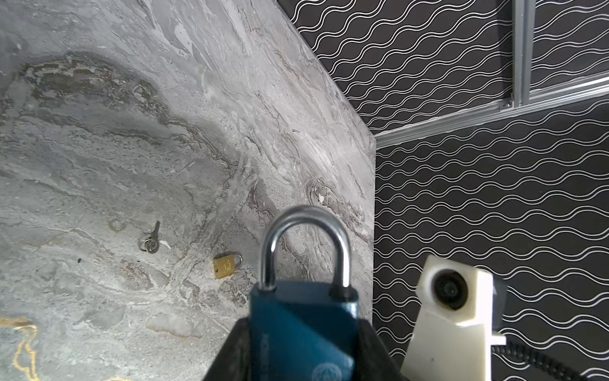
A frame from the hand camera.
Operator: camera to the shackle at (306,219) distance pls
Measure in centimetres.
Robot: 8.2
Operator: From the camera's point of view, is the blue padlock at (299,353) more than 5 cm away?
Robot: Yes.
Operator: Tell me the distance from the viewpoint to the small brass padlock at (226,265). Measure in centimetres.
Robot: 32.9
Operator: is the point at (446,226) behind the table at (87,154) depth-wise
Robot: Yes.
